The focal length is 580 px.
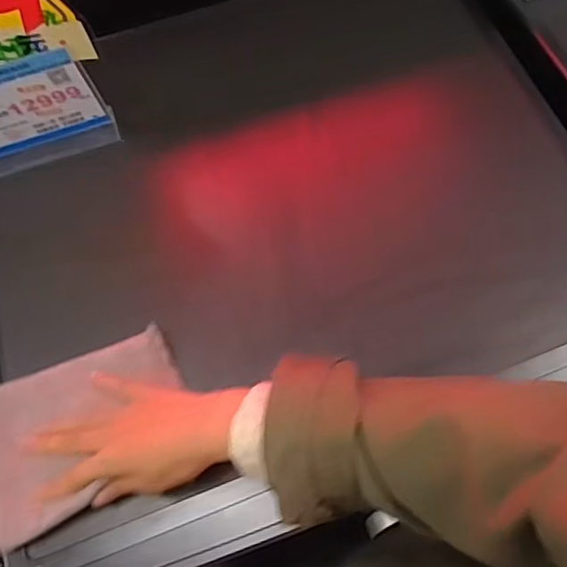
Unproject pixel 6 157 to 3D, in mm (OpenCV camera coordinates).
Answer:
(-274, -127, 619)

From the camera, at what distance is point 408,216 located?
56.5cm

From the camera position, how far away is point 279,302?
1.697ft

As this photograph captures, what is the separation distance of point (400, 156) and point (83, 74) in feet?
1.021

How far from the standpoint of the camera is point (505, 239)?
0.541 meters

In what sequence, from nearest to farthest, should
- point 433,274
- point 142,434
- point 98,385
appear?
point 142,434
point 98,385
point 433,274

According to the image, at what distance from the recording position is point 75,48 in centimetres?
53.4

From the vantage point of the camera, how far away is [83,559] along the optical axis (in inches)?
18.76

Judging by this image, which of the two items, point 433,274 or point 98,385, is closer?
point 98,385

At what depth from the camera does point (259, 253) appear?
539mm

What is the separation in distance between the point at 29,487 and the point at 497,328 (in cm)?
40.5

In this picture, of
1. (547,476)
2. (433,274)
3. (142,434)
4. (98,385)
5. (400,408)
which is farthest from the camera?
(433,274)

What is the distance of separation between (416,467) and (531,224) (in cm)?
31.2

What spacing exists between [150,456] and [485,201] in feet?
1.246

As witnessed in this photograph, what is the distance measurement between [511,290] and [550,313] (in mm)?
40

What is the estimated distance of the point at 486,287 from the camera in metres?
0.530

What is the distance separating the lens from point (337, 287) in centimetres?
52.2

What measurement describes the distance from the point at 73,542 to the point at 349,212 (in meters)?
0.365

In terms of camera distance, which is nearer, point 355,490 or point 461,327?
point 355,490

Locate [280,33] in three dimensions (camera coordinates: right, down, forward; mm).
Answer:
(-1, -242, 563)

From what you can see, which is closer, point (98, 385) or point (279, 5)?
point (98, 385)

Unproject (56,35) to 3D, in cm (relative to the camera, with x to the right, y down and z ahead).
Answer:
(-19.0, -21.2, 51.9)

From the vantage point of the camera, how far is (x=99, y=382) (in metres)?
0.488
